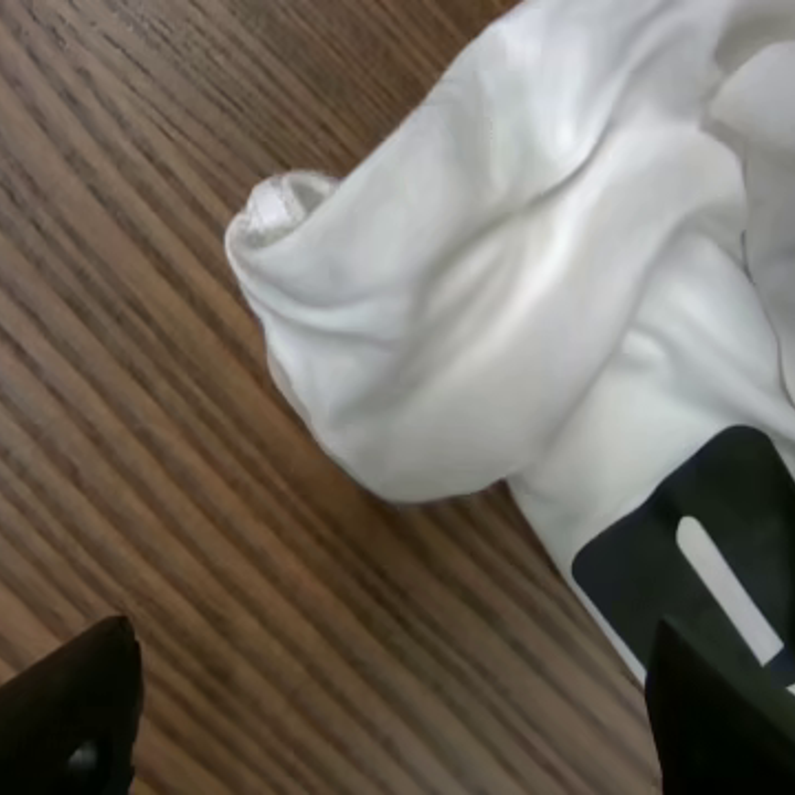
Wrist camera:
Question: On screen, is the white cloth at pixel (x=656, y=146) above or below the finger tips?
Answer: above

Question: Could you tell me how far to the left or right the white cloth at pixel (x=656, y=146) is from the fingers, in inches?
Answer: 1.6 in to the right

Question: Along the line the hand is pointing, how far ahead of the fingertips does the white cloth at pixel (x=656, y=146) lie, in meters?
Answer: 0.050 m

